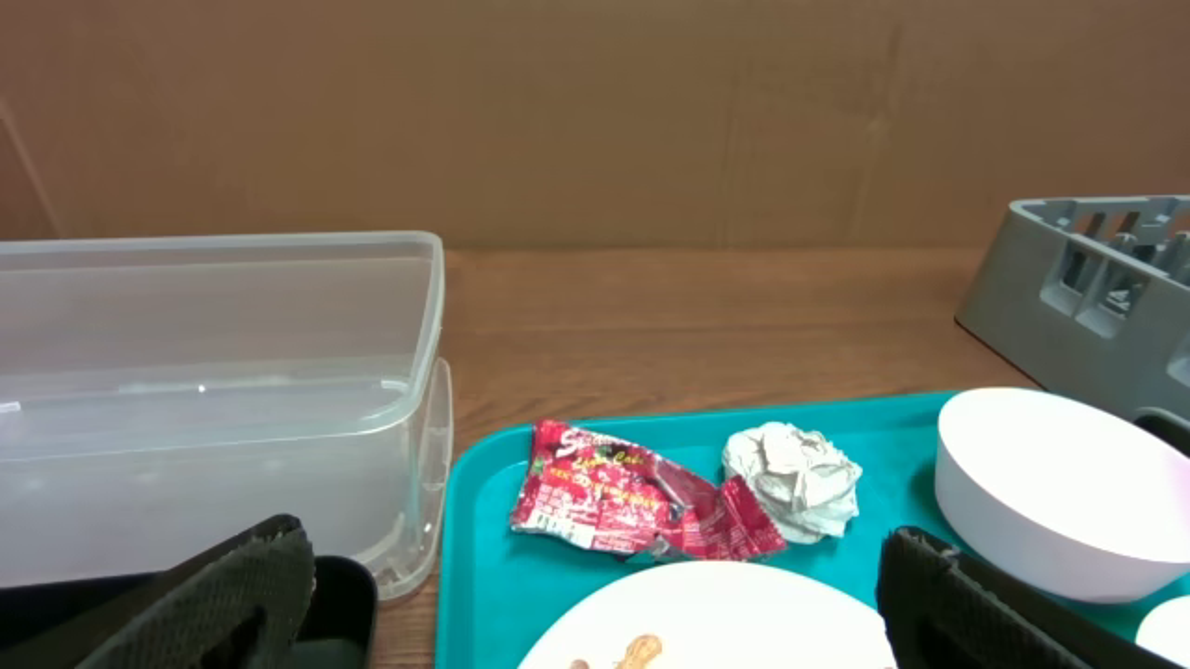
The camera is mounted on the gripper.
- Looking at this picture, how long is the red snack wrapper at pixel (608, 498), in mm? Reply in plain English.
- The real-world length of the red snack wrapper at pixel (608, 498) comes to approximately 126 millimeters.
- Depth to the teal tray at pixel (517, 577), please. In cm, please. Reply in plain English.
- Seen from the camera, the teal tray at pixel (517, 577) lies at a depth of 28.2 centimeters.
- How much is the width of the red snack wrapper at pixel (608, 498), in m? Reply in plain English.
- The breadth of the red snack wrapper at pixel (608, 498) is about 0.050 meters.
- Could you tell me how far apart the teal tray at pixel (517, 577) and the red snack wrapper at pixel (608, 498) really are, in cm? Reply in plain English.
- The Euclidean distance from the teal tray at pixel (517, 577) to the red snack wrapper at pixel (608, 498) measures 5.8 centimeters.
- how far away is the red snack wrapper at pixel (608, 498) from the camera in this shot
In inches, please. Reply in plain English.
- The depth of the red snack wrapper at pixel (608, 498) is 12.0 inches.
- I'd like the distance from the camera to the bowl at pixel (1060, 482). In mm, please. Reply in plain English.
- The distance from the camera to the bowl at pixel (1060, 482) is 288 millimeters.
